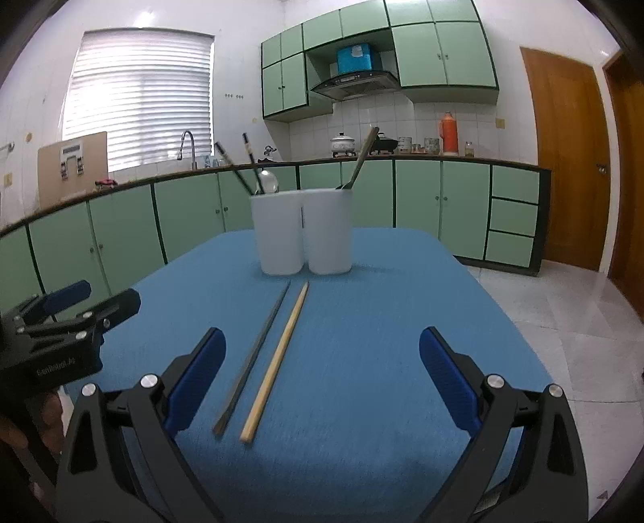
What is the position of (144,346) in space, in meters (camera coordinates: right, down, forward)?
(-0.197, 0.090, 0.208)

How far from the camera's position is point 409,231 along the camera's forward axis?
568 mm

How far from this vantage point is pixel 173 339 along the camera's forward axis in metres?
0.223

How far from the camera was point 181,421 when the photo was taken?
6.2 centimetres

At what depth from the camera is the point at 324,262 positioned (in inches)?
14.21

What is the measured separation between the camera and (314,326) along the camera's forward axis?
0.811ft

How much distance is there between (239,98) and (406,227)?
81.93 inches

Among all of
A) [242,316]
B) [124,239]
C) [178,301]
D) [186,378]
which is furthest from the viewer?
[124,239]

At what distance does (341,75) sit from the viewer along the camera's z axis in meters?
1.669

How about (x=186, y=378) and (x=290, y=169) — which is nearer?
(x=186, y=378)

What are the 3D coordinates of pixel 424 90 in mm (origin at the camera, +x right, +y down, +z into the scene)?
(784, -1366, 1473)

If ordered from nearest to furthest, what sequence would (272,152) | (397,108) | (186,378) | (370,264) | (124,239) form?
(186,378)
(370,264)
(124,239)
(397,108)
(272,152)

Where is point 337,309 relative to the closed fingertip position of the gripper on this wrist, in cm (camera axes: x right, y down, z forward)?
(1.4, 1.5, 14.5)

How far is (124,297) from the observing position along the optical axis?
11.5cm

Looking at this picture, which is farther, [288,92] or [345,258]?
[288,92]

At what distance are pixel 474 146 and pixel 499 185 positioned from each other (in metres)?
0.651

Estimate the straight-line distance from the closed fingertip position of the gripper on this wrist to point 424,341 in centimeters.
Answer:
5.2

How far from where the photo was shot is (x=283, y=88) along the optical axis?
2.043 metres

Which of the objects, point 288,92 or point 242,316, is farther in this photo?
point 288,92

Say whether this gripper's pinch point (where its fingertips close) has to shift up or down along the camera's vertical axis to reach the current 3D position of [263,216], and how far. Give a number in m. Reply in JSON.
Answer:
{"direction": "up", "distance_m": 0.105}

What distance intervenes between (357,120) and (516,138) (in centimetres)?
157.2

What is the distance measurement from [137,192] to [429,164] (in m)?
1.903

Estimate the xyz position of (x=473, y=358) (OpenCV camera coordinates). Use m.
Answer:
(0.131, 0.083, 0.177)

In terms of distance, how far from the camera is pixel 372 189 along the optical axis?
1.861 meters

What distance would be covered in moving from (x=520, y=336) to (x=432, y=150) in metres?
1.763

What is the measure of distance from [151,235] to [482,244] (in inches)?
85.97

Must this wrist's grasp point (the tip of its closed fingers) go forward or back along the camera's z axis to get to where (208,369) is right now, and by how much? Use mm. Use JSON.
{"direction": "back", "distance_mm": 37}
